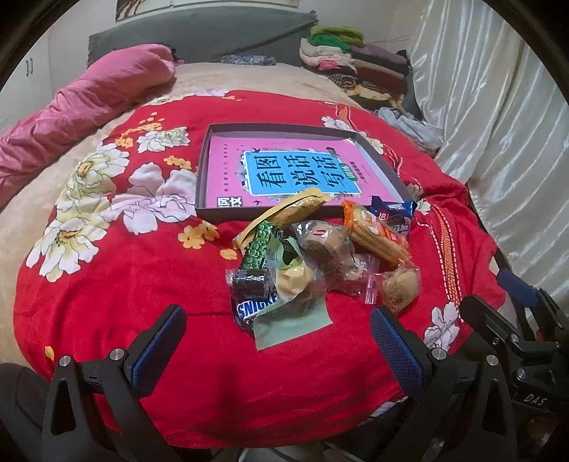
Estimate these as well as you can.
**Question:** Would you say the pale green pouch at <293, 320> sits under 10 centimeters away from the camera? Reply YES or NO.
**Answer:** NO

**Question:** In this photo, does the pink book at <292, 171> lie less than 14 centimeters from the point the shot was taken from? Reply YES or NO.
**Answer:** NO

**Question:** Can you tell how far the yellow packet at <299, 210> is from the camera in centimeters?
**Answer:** 20.9 centimeters

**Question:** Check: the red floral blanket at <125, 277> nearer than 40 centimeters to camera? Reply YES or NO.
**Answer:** YES

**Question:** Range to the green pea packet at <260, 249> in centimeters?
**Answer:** 19.4 centimeters

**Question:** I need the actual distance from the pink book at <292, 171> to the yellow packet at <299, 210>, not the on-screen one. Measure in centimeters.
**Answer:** 13.8 centimeters

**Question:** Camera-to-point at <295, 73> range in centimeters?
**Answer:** 108.2 centimeters

